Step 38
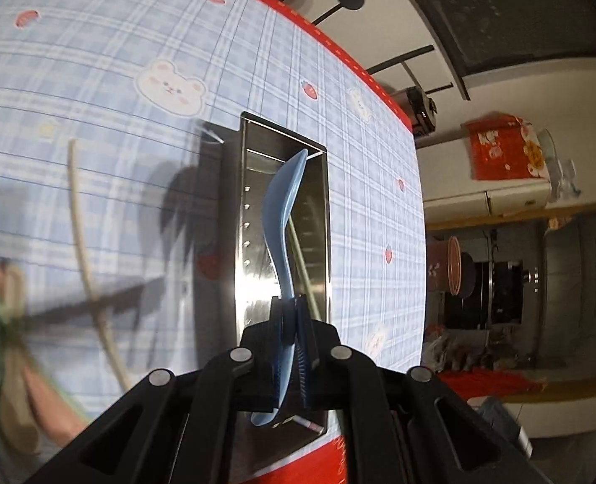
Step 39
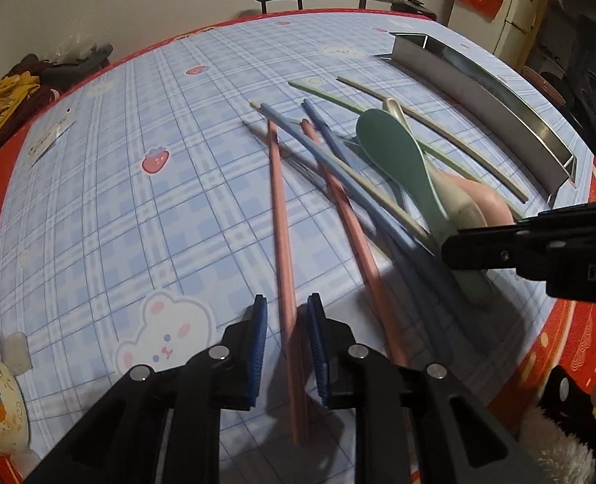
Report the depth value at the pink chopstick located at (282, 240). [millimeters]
The depth of the pink chopstick located at (282, 240) is 144 millimeters.

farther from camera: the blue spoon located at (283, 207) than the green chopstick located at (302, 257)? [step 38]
No

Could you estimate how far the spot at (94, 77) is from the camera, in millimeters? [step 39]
In camera coordinates, the spot at (94, 77) has a depth of 280 millimeters.

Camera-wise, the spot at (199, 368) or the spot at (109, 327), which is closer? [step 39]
Between the spot at (199, 368) and the spot at (109, 327), the one closer to the camera is the spot at (199, 368).

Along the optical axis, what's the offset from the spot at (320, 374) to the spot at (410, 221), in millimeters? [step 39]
The spot at (410, 221) is farther from the camera than the spot at (320, 374) by 68 millimeters.

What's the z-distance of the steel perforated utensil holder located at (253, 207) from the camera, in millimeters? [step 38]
The scene depth at the steel perforated utensil holder located at (253, 207) is 191 millimeters.

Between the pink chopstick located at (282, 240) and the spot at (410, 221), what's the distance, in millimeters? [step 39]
The Euclidean distance from the pink chopstick located at (282, 240) to the spot at (410, 221) measures 77 millimeters.

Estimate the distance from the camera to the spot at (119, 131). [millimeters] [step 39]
The spot at (119, 131) sits 195 millimeters from the camera.

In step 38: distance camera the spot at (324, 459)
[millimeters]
The camera sees the spot at (324, 459) at a depth of 269 millimeters.

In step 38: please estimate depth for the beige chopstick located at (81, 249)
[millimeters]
From where the picture was taken, the beige chopstick located at (81, 249) is about 123 millimeters away.

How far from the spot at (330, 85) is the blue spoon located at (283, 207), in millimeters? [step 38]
As the crow flies, the blue spoon located at (283, 207) to the spot at (330, 85) is 317 millimeters.

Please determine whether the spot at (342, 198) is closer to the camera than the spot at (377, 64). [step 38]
Yes

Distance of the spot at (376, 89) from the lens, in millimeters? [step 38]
The z-distance from the camera to the spot at (376, 89) is 471 millimeters.

